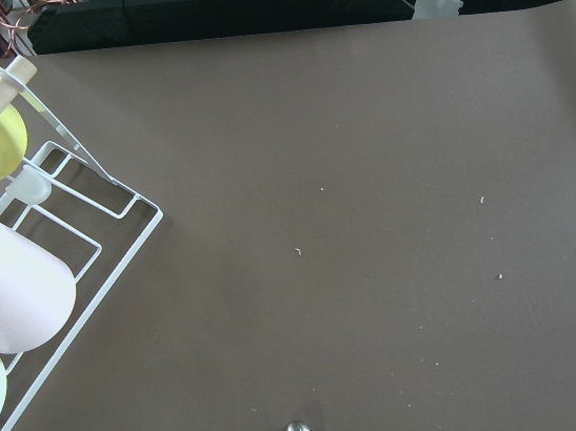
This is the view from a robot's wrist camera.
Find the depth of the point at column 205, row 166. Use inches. about 18.3 inches
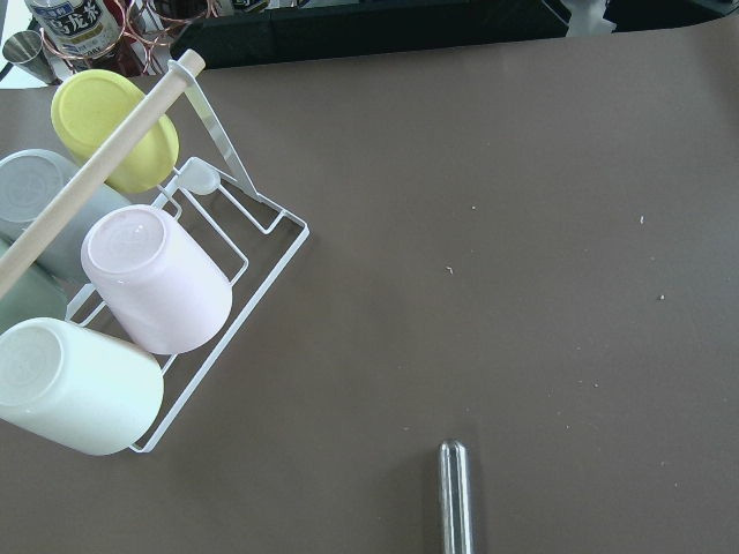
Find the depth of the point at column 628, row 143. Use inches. about 19.7 inches
